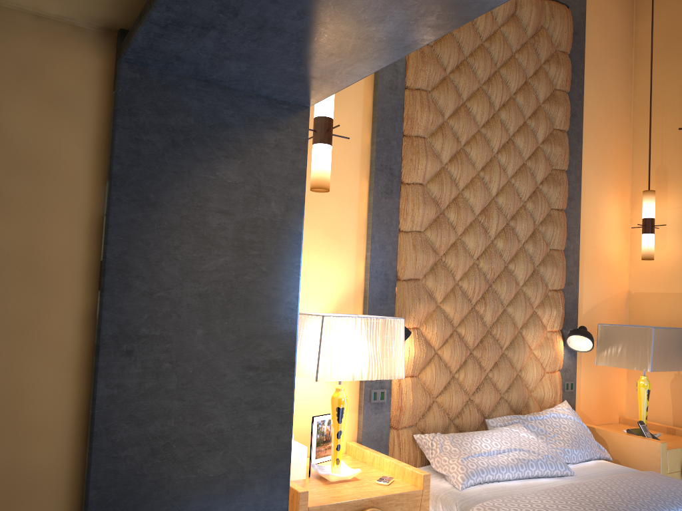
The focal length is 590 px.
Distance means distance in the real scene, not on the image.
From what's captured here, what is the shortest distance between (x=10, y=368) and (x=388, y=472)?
2046mm

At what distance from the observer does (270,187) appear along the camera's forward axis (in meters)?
1.80

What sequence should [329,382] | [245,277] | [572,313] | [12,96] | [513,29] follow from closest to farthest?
[12,96]
[245,277]
[329,382]
[513,29]
[572,313]

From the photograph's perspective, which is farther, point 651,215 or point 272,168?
point 651,215

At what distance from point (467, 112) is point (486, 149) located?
27 centimetres

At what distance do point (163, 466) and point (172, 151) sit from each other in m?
0.87

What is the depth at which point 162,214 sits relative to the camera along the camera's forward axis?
1.63m

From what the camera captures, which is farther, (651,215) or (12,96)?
(651,215)

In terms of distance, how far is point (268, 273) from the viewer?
1.80 meters

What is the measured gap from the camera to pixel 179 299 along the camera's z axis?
165cm

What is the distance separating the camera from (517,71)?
4052mm

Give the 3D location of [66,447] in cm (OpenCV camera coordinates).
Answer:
(-71, 47, 153)

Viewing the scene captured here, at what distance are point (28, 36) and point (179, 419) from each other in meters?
1.08

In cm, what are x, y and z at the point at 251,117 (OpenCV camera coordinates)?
(-27, -45, 178)

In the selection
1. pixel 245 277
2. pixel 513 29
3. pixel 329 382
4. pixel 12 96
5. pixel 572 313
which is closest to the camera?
pixel 12 96

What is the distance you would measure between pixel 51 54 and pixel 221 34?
0.49 meters

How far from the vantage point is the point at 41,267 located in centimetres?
151

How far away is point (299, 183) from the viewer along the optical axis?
1858 millimetres

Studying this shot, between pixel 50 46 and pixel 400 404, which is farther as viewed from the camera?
pixel 400 404

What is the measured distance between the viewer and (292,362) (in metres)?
1.83

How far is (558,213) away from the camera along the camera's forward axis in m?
4.26

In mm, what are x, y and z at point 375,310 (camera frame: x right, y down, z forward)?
(204, 248, 3448)

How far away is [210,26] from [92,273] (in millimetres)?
709
